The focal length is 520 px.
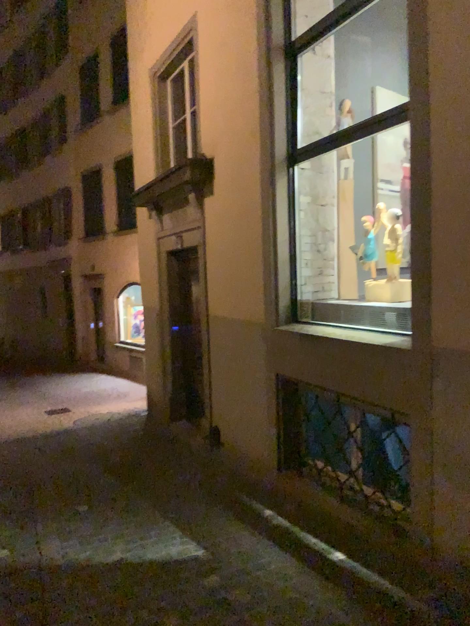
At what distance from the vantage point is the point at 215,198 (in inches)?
195

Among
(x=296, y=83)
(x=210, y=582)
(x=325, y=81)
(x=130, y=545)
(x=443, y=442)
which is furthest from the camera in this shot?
(x=325, y=81)

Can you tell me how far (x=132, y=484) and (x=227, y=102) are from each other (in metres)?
3.50

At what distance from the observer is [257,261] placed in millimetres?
4602

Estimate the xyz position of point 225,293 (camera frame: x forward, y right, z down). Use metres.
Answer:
(4.99, -0.08, -0.12)

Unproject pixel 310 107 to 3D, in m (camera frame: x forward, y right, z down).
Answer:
(4.56, 0.67, -1.74)

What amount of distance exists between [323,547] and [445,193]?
2.23 meters

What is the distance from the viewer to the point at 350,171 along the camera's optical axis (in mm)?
4477

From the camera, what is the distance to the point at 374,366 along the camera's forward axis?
323cm

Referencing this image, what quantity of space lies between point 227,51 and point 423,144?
8.29 ft

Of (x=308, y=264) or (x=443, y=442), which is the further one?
(x=308, y=264)

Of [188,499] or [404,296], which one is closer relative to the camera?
[404,296]

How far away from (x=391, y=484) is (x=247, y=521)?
1.05 metres

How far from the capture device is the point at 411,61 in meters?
2.79

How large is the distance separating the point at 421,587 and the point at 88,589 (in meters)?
1.83

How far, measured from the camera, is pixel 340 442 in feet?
12.6

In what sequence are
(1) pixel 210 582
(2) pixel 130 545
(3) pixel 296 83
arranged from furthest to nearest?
(3) pixel 296 83, (2) pixel 130 545, (1) pixel 210 582

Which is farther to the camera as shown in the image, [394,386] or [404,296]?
[404,296]

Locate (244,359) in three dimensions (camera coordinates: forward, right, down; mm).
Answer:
(4844, 101, 496)

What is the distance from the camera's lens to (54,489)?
181 inches

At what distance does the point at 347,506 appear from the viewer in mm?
3707

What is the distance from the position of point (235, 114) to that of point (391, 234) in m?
1.80

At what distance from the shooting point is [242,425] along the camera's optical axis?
4984mm
